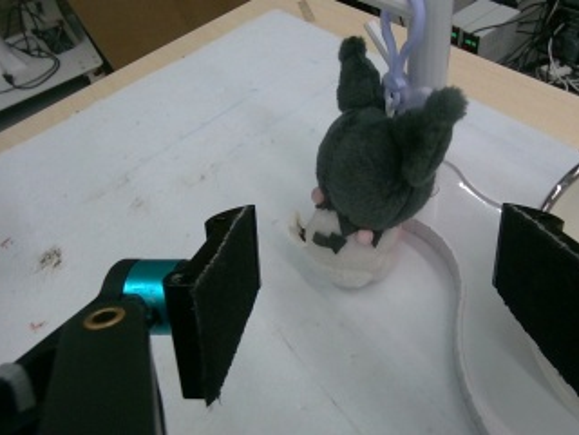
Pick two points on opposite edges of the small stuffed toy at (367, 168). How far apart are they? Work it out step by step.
True size ≈ 5.9 cm
Opposite edges: (319, 148), (429, 195)
Apparent size = sqrt((429 - 319)^2 + (195 - 148)^2) = 120 px
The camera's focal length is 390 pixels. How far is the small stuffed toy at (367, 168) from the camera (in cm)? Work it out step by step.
Distance from the camera = focal length * true size / apparent size = 390 * 5.9 / 120 = 19.2 cm
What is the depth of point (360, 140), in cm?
18.0
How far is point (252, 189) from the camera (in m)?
0.30
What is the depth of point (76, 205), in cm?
32.6
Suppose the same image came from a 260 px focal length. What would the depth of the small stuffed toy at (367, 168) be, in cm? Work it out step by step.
Distance from the camera = focal length * true size / apparent size = 260 * 5.9 / 120 = 12.8 cm
